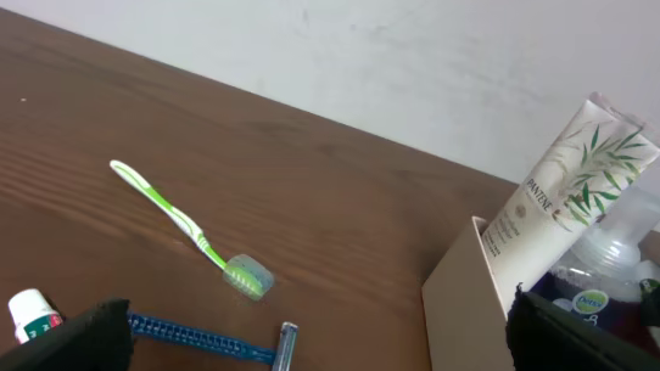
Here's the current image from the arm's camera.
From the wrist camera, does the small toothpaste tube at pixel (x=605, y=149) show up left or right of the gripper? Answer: Should be right.
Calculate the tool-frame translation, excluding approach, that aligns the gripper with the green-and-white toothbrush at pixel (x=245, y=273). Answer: The alignment correction needed for the green-and-white toothbrush at pixel (x=245, y=273) in the gripper's own frame is 2.0 in left and 4.9 in down.
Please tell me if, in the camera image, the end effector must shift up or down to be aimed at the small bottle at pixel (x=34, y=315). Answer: Shift down, then it points at the small bottle at pixel (x=34, y=315).
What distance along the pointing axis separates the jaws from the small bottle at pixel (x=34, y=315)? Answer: I'd say 3.5 in.
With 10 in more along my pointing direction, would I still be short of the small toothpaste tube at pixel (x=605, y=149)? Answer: No.
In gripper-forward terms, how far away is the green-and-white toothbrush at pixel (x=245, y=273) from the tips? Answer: Estimated 6.5 in.
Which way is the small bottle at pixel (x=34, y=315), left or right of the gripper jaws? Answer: Left.
